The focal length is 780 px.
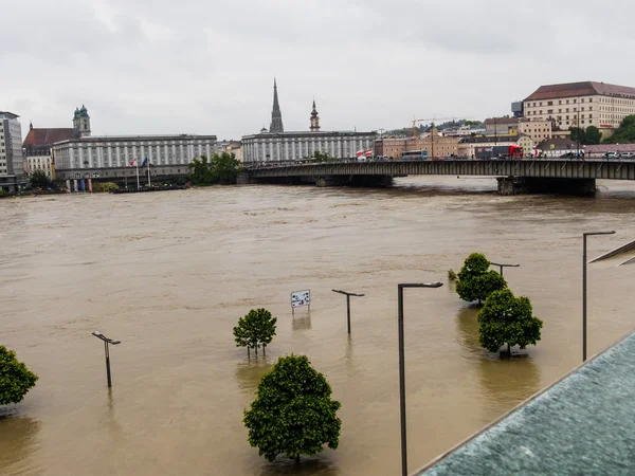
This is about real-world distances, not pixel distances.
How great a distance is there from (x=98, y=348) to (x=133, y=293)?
30.5 feet

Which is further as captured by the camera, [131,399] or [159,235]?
[159,235]

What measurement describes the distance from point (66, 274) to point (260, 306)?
14616mm

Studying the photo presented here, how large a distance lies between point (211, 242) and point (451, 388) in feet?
114

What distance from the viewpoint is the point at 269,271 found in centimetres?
3681

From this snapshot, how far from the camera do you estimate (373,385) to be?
18.1 m

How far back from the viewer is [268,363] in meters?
20.4

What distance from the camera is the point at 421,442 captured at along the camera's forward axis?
14.5 metres

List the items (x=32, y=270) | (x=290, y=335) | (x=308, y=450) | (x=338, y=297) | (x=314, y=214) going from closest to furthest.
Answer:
(x=308, y=450) < (x=290, y=335) < (x=338, y=297) < (x=32, y=270) < (x=314, y=214)

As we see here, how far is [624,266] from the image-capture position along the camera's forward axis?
1313 inches

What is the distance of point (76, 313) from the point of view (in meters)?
28.2

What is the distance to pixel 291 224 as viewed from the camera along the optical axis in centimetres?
6156

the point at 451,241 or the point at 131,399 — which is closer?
the point at 131,399

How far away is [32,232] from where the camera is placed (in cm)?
6431

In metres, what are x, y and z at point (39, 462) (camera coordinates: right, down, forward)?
(-5.18, 4.20, 14.57)

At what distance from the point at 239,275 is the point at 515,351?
1772 centimetres

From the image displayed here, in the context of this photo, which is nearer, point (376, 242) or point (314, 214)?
point (376, 242)

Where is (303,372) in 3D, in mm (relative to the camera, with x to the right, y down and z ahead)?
(-260, 2456, 14219)

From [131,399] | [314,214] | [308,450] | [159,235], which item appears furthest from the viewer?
[314,214]

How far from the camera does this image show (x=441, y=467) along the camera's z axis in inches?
205

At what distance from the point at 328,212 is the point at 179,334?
4981cm

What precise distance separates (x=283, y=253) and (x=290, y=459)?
29.9 metres

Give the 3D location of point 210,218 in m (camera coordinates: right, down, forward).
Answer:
(-9.85, -1.80, 71.62)
